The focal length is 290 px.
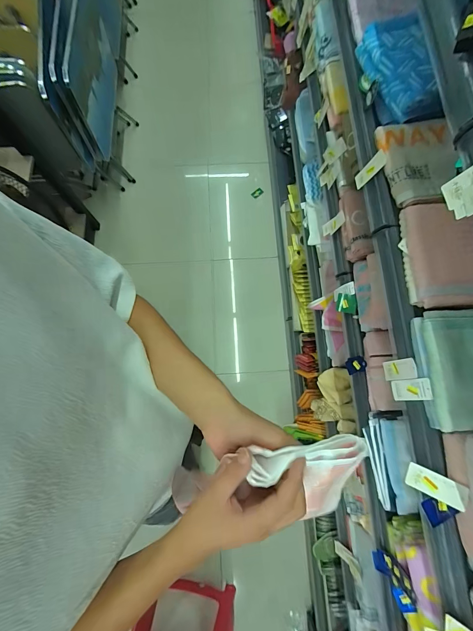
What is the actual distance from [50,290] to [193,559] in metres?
0.292

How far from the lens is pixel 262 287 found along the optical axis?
1698 mm

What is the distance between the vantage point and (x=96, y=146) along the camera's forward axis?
1.371m

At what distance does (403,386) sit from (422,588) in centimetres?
33.9

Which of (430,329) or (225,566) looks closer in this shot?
(430,329)

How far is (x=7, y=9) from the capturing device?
1.228 meters

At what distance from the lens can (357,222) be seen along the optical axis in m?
0.774

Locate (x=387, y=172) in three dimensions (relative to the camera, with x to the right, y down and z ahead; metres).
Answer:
(0.308, -0.290, 0.582)

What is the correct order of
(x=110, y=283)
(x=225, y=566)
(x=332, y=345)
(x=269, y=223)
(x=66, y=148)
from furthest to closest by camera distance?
(x=269, y=223) → (x=225, y=566) → (x=66, y=148) → (x=332, y=345) → (x=110, y=283)

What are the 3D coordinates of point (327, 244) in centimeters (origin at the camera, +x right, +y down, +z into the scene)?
(33.0, -25.3, 103.6)

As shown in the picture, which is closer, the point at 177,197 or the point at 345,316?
the point at 345,316

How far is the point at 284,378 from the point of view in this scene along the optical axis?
1.537m

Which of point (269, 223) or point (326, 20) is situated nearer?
point (326, 20)

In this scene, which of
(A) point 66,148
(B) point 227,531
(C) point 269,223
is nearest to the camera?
(B) point 227,531

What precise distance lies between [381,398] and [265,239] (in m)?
1.663

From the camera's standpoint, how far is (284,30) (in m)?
1.827

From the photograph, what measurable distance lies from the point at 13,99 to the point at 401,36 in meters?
1.295

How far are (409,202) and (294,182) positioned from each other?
115.4 cm

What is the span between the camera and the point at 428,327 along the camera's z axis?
0.472 m

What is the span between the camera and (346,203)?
81.9 cm

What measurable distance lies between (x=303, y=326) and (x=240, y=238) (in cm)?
110.6

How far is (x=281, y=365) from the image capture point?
61.01 inches

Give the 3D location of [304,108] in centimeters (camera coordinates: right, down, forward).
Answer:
(30.3, -91.1, 127.7)
